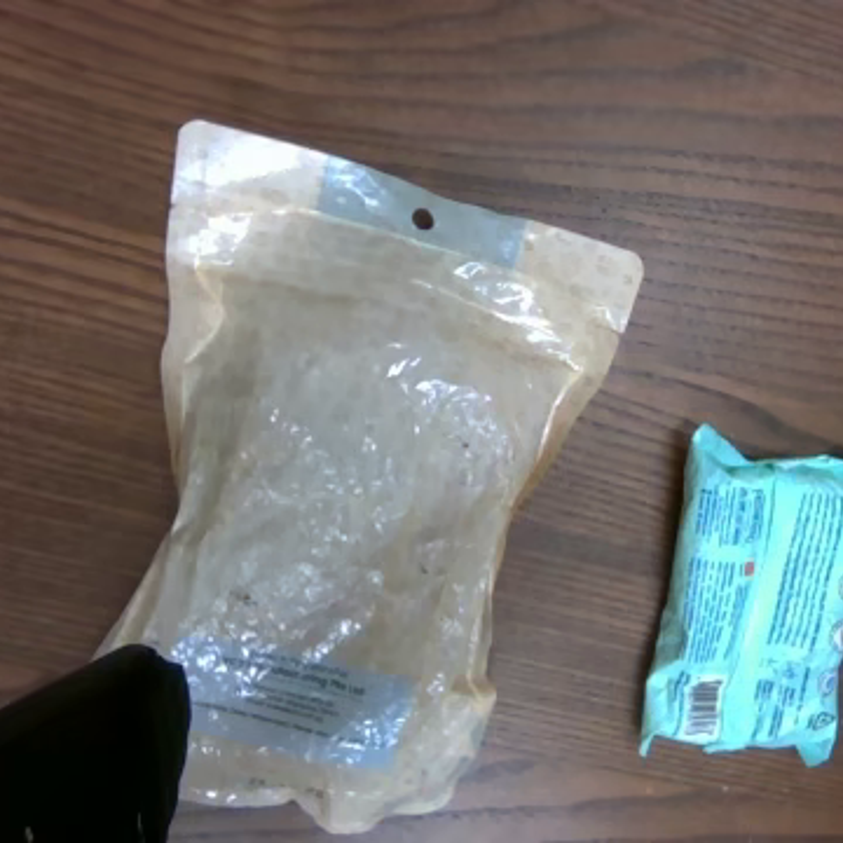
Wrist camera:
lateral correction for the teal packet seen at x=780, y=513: 89 mm right
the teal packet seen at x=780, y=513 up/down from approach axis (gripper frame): 78 mm down
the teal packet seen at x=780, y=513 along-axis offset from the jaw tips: 162 mm
